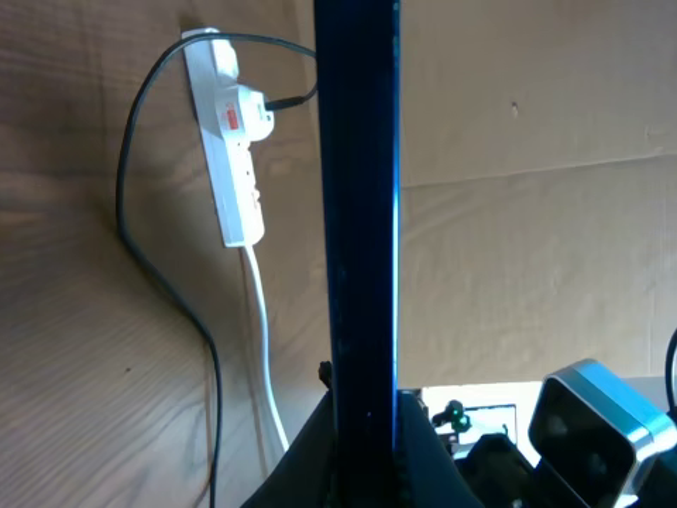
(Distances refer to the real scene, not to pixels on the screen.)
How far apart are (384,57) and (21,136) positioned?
0.888 ft

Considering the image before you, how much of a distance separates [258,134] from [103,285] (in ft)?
0.685

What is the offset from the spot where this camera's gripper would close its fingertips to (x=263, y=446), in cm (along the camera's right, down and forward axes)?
(-9.0, 18.0, 42.1)

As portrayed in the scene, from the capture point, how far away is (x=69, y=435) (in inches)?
10.57

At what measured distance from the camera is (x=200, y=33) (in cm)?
43.8

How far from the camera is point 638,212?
77.6 centimetres

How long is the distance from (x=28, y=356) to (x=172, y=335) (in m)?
0.129

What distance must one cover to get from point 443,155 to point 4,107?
703mm

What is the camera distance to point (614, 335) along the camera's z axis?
0.831m

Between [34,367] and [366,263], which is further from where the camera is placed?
[34,367]

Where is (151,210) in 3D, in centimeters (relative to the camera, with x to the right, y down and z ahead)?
(-14.3, -3.3, 36.5)

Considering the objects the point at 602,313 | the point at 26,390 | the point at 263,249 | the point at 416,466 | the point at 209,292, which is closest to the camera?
the point at 416,466

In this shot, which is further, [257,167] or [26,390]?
[257,167]

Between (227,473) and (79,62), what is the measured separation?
357 millimetres

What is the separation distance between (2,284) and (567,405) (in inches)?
10.55

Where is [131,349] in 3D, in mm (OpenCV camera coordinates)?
(-141, 65, 326)

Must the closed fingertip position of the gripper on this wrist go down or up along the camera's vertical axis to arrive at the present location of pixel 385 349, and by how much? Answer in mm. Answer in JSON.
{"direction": "up", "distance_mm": 20}

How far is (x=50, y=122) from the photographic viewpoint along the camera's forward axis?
0.278 meters

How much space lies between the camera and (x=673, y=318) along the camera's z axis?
2.623ft

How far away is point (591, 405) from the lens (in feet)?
0.531

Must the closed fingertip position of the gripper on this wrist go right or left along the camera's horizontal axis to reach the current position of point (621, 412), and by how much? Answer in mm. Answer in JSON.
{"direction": "right", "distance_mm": 94}

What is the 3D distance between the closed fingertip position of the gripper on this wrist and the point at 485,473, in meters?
0.127

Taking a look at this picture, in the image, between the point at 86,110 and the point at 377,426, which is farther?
the point at 86,110

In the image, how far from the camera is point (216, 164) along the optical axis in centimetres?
45.2

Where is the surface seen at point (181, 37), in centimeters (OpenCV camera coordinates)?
(-14.3, -19.9, 43.1)

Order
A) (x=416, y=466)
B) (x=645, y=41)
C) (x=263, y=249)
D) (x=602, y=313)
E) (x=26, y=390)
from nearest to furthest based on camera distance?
(x=416, y=466) → (x=26, y=390) → (x=263, y=249) → (x=645, y=41) → (x=602, y=313)

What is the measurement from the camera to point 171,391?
1.198ft
